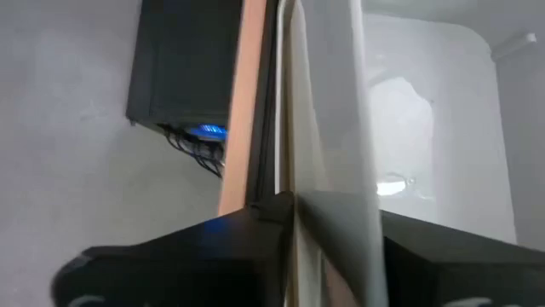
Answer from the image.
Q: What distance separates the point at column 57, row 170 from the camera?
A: 37.2 in
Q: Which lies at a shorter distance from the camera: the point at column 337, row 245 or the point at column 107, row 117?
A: the point at column 337, row 245
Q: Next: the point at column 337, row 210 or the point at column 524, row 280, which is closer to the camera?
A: the point at column 524, row 280
